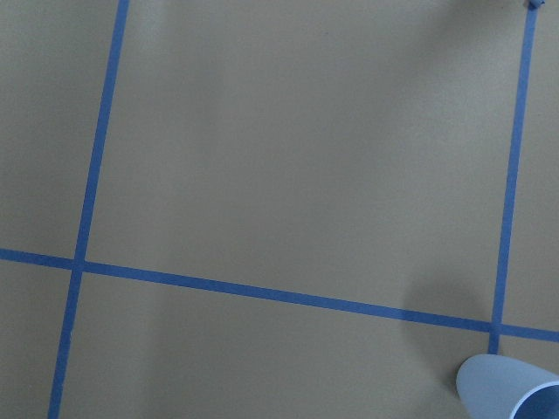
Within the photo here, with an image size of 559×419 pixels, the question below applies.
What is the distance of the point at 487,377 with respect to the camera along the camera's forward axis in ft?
1.11

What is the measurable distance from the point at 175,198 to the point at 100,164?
0.08 metres

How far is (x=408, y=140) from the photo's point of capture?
1.297 ft

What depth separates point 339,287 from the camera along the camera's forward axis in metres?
0.39

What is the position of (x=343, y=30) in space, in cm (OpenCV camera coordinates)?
(6.2, -17.8, 39.7)

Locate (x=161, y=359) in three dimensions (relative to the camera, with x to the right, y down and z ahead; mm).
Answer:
(-111, 138, 380)

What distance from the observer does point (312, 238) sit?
38.9cm

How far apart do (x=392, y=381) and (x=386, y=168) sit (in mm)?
203

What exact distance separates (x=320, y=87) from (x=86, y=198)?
9.69 inches

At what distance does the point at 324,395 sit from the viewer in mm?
384

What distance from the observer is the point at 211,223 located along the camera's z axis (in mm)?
386

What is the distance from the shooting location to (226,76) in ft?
1.28

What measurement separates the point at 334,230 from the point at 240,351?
0.14 meters

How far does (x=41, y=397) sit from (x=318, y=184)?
1.071 ft

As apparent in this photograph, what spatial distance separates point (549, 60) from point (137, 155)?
417 mm

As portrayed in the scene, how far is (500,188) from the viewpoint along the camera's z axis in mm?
396

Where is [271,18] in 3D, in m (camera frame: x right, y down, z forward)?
(-0.009, -0.188, 0.395)

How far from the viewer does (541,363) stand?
392 millimetres
